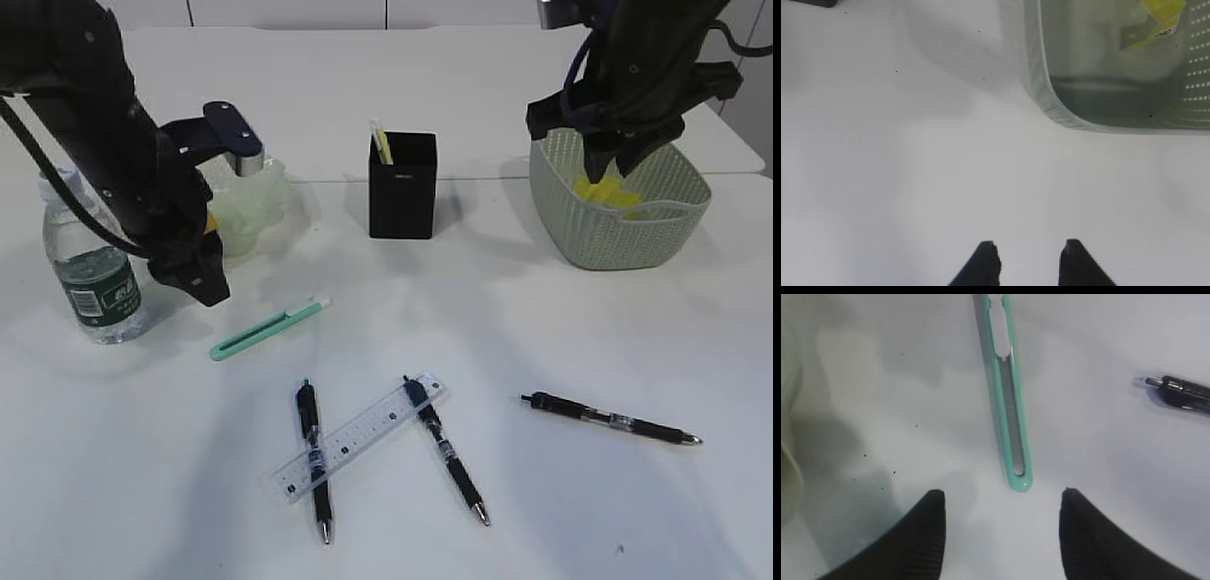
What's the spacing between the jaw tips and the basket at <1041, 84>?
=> 5.3 inches
